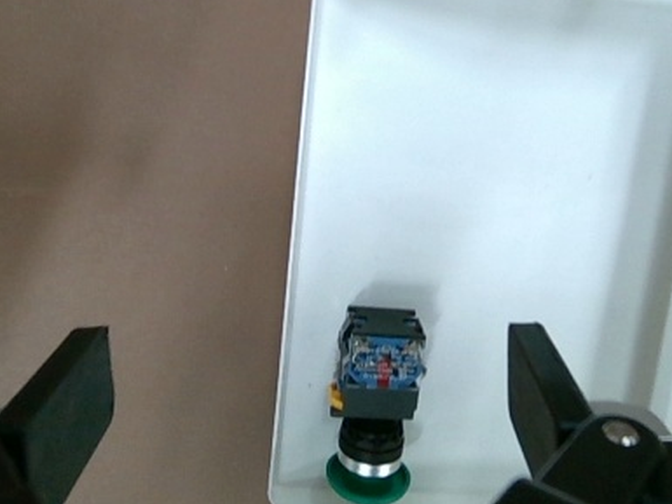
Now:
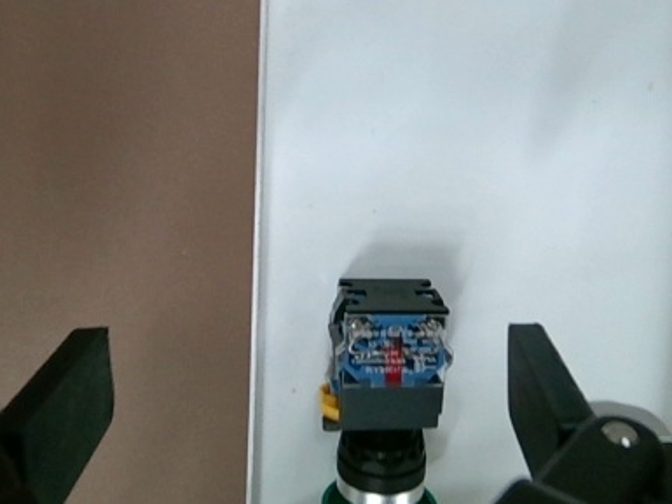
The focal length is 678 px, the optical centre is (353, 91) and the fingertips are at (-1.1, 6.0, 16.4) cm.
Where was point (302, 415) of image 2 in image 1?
[315, 404]
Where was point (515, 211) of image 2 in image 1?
[481, 265]
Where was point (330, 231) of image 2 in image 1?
[344, 271]
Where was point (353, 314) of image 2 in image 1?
[357, 335]
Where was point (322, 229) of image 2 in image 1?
[337, 270]
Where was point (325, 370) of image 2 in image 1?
[334, 372]
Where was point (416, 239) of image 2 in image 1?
[406, 281]
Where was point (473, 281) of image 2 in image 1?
[446, 315]
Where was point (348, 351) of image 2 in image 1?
[352, 361]
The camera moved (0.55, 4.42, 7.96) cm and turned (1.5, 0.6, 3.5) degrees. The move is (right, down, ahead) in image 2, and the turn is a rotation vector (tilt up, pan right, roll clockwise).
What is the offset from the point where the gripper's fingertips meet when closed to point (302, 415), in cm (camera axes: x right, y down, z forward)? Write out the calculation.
Same point in image 1: (315, 404)
Lens distortion: small
Corrected for the turn = (315, 404) rotated by (-1.5, -0.6, -3.5) degrees = (327, 428)
Disparity in x = 327 - 302 = 25 px
Pixels from centre = 327 - 353 = -26 px
Depth = (focal length * move right - pixels from centre * move ahead) / disparity = (678 * 0.55 - (-26) * 7.96) / 25 = (372.9 - (-206.96)) / 25 = 579.86 / 25 = 23.2 cm
Right of the camera = (x - centre x) * depth / focal length = (302 - 353) * 23.2 / 678 = -1.7 cm
Down from the camera = (y - centre y) * depth / focal length = (415 - 91) * 23.2 / 678 = 11.1 cm
Offset = (right, down, depth) - fingertips = (-1.7, 11.1, 23.2) - (-1.1, 6.0, 16.4) = (-0.6, 5.1, 6.8) cm
Between the fingers? no
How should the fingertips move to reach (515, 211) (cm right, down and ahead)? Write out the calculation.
Same point in image 1: (481, 265)
Lens distortion: small
Corrected for the turn = (481, 265) rotated by (-1.5, -0.6, -3.5) degrees = (485, 276)
Disparity in y = 276 - 211 = 65 px
Pixels from centre = 276 - 91 = 185 px
Depth = (focal length * move down - pixels from centre * move ahead) / disparity = (678 * 4.42 - 185 * 7.96) / 65 = (2996.76 - 1472.6) / 65 = 1524.16 / 65 = 23.4 cm
Right of the camera = (x - centre x) * depth / focal length = (515 - 353) * 23.4 / 678 = 5.6 cm
Down from the camera = (y - centre y) * depth / focal length = (211 - 91) * 23.4 / 678 = 4.1 cm
Offset = (right, down, depth) - fingertips = (5.6, 4.1, 23.4) - (-1.1, 6.0, 16.4) = (6.7, -1.9, 7.0) cm
Between the fingers? no
